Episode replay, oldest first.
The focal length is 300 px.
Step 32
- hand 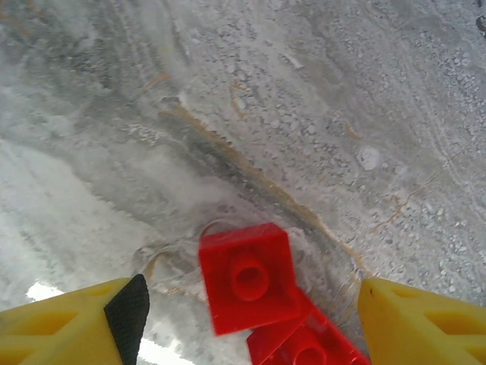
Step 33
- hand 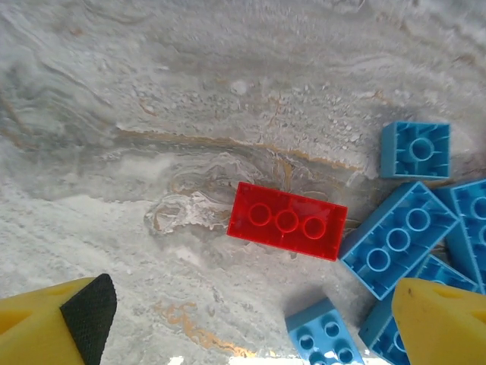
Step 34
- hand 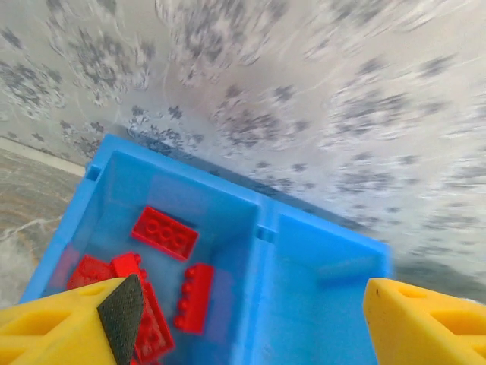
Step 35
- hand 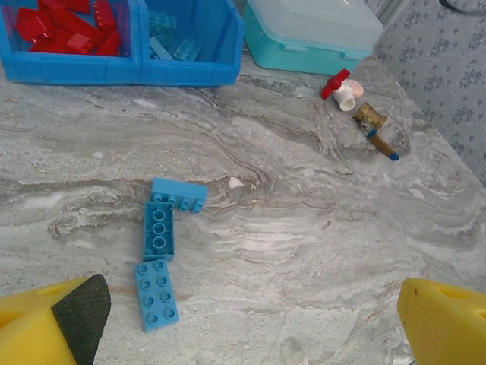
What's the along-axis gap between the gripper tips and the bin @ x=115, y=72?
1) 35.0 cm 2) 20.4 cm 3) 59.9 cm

1

